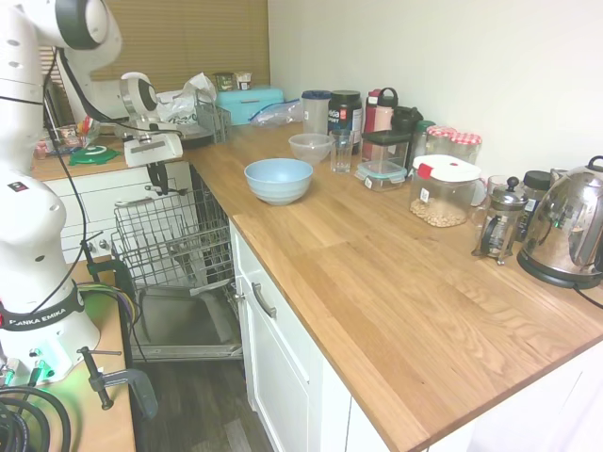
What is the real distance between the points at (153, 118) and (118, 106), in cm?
12.7
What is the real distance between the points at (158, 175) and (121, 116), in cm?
19.5
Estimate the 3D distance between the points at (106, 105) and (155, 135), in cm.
14.4
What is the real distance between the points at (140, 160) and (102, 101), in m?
0.209
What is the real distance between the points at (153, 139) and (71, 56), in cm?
32.0
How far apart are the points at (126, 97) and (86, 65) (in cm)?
16.2
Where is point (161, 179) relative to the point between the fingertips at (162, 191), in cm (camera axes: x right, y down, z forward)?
0.5, -3.5, -2.1
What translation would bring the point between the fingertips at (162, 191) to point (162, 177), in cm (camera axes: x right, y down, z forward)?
0.7, -4.1, -1.8
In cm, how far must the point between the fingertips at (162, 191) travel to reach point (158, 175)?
5.2
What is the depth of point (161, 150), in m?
1.076
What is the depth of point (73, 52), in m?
0.761
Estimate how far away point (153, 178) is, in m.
1.122
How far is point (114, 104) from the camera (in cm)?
96.0
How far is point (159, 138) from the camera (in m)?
1.066
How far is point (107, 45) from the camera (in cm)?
76.0
